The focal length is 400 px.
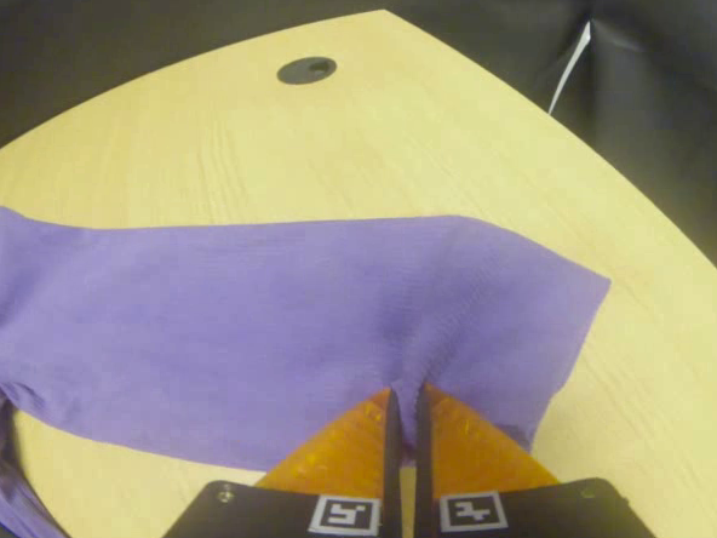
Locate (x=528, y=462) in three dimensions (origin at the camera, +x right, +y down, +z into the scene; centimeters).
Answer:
(4.5, 6.4, 9.1)

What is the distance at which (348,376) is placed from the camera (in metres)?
0.155

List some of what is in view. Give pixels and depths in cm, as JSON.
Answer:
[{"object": "sleeve", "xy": [305, 332], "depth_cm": 16.6}, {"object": "table", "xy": [378, 132], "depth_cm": 22.9}]

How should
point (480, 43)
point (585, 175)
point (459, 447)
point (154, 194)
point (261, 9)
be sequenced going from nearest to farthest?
point (459, 447) < point (585, 175) < point (154, 194) < point (261, 9) < point (480, 43)

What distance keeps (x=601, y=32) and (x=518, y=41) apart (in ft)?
0.390

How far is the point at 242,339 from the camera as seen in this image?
167 mm

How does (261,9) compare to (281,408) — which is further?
(261,9)

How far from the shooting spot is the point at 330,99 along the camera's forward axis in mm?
259

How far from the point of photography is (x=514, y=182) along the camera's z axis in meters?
0.191

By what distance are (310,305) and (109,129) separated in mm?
297

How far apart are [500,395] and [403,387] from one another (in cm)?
3.9

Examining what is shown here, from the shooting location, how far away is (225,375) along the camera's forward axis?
0.522 ft

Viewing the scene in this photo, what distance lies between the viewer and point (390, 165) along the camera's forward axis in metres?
0.210

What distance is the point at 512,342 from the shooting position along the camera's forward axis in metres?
0.150

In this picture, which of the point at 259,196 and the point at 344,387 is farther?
the point at 259,196

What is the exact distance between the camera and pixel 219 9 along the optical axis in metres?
0.346

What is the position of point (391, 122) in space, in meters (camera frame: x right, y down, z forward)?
(0.020, -0.106, 0.233)

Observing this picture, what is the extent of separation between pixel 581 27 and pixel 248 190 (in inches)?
19.77
